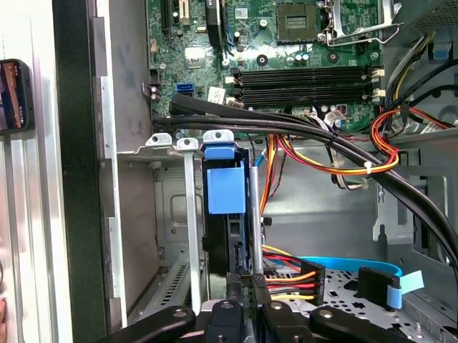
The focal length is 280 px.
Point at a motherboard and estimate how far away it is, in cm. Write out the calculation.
Location: (248, 53)
Endpoints: (149, 50), (379, 69)
Apparent size = sqrt((379 - 149)**2 + (69 - 50)**2) = 231 px
True size ~ 23.7 cm
Distance from the camera = focal length * true size / apparent size = 280 * 23.7 / 231 = 28.7 cm
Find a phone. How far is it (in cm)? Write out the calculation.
Location: (16, 101)
Endpoints: (17, 59), (17, 131)
Apparent size = 131 - 59 = 72 px
True size ~ 7.8 cm
Distance from the camera = focal length * true size / apparent size = 280 * 7.8 / 72 = 30.3 cm
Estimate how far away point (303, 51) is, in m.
0.298
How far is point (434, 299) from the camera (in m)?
0.234
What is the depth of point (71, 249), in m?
0.147
